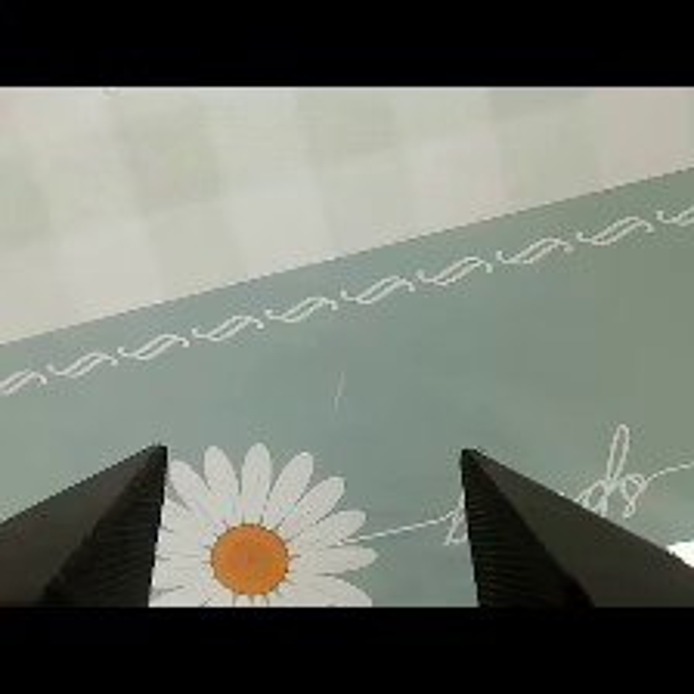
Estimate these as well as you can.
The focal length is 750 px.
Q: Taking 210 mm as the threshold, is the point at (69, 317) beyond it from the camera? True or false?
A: True.
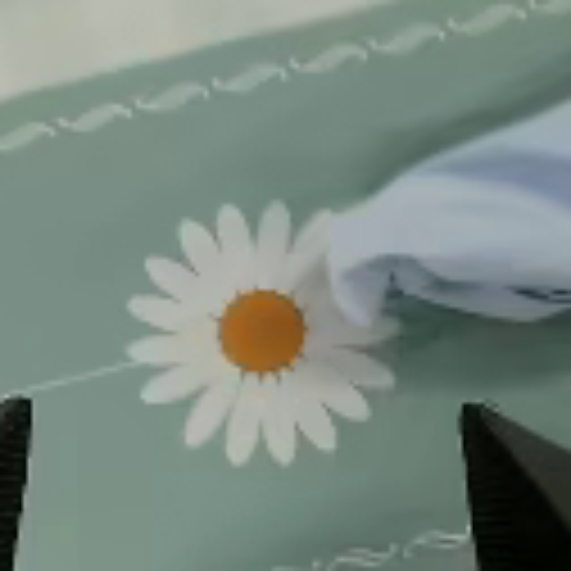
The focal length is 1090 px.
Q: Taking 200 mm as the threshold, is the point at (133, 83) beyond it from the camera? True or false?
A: True.
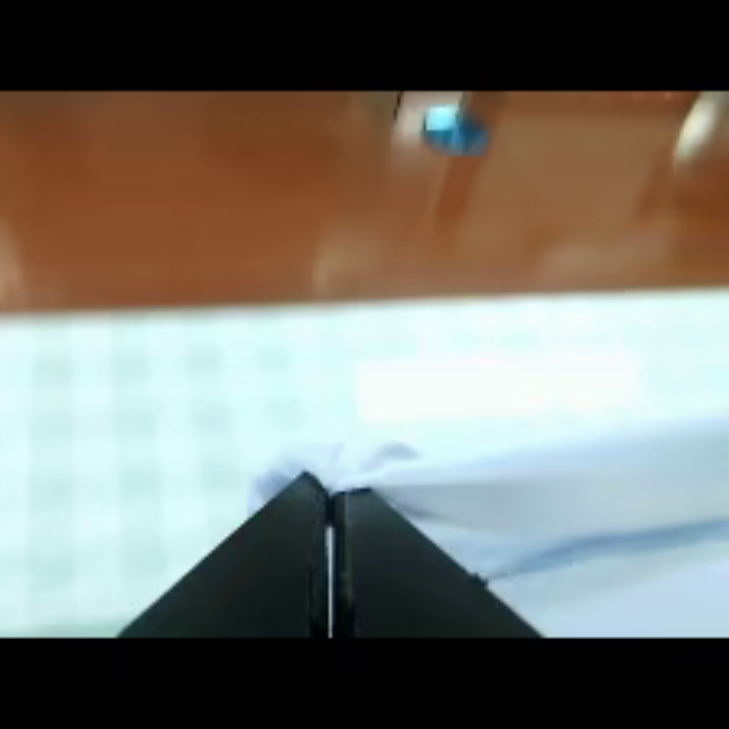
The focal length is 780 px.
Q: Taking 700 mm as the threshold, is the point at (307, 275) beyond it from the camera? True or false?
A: True.
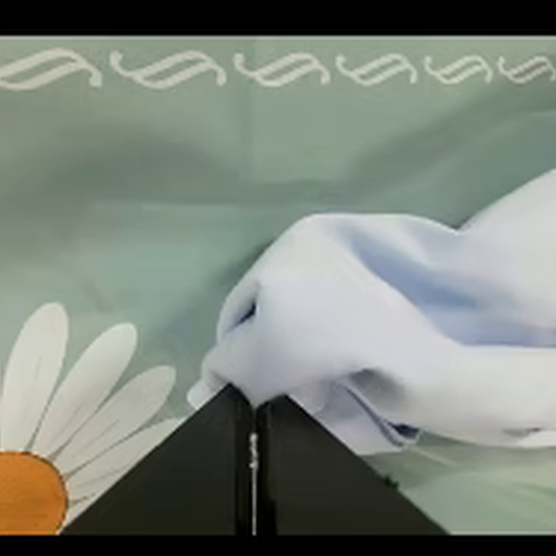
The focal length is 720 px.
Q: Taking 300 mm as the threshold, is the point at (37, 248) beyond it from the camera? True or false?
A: False.
